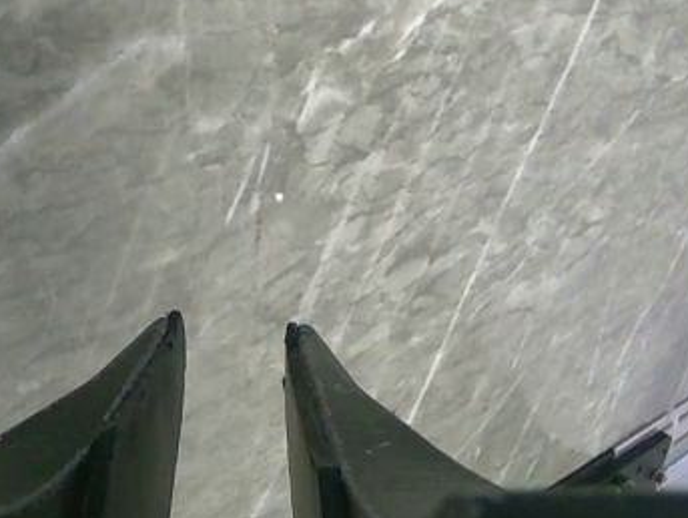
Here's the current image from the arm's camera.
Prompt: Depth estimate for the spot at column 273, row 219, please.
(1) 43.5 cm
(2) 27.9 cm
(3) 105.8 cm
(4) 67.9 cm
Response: 2

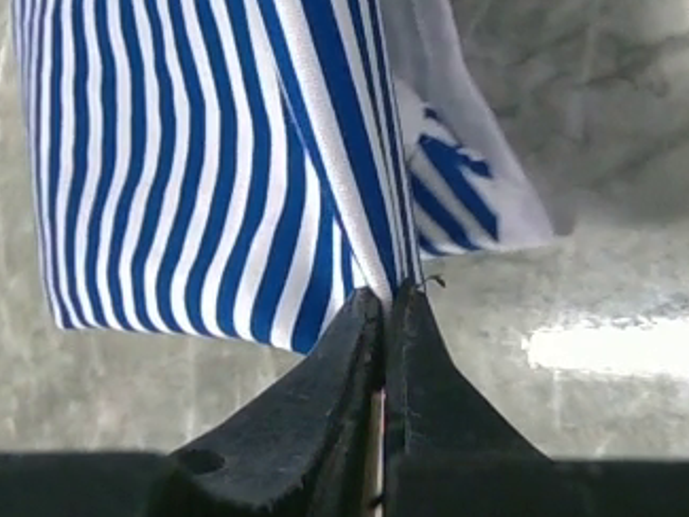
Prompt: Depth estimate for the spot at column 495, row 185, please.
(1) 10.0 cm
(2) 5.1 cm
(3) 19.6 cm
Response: 3

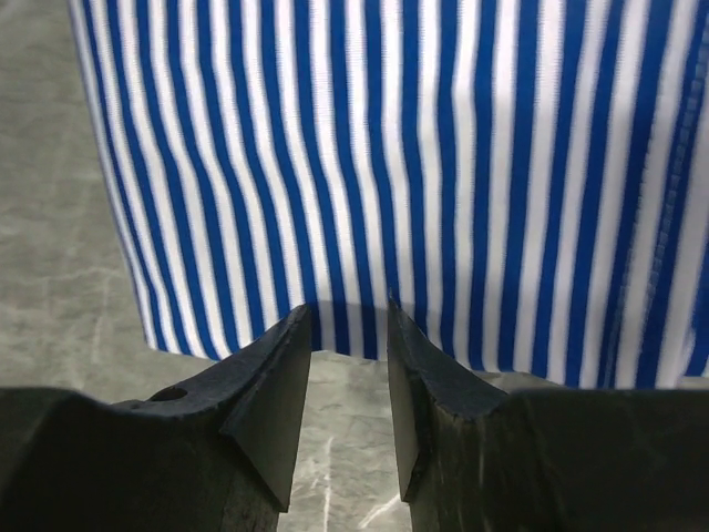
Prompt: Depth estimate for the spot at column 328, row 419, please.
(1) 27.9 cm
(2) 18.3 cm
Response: 2

